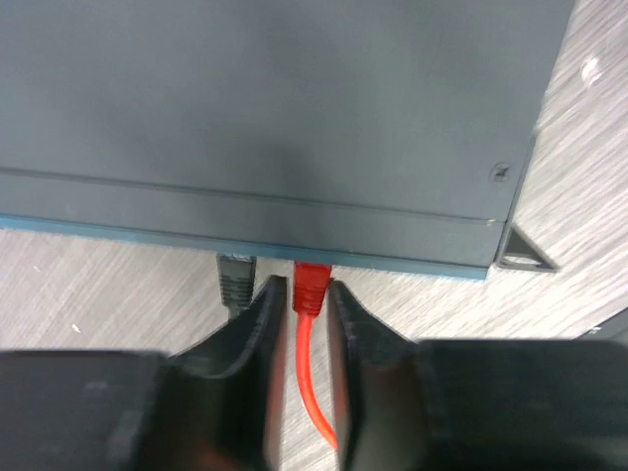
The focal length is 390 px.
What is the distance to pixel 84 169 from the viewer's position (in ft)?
0.38

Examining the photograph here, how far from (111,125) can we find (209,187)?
0.106ft

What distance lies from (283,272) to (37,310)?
5.20 inches

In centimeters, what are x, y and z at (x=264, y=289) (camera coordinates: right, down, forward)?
(-1.6, 1.7, 12.5)

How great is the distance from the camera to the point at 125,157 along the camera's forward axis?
114mm

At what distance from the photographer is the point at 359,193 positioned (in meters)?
0.11

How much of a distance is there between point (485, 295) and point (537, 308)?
0.080 ft

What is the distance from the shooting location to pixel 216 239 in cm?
12.3

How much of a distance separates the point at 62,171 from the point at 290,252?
0.07 meters

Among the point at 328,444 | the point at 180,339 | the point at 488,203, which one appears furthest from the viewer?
the point at 328,444

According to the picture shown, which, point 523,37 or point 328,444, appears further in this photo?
point 328,444

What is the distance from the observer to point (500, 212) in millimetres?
111

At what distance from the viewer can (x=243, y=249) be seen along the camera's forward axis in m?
0.12

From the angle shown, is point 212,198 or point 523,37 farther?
point 212,198

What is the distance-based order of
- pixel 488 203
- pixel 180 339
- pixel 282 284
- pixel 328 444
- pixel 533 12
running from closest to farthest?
1. pixel 533 12
2. pixel 488 203
3. pixel 282 284
4. pixel 180 339
5. pixel 328 444

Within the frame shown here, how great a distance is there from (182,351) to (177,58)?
0.244ft

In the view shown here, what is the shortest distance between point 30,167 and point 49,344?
13.2cm

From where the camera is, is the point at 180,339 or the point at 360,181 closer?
the point at 360,181

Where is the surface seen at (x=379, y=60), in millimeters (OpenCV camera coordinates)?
(16, -44, 98)

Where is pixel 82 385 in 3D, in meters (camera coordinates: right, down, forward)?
(-0.019, 0.013, 0.032)

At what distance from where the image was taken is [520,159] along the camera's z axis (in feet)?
0.34

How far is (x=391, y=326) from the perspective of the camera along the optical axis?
0.09 meters

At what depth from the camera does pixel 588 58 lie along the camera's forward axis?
130mm
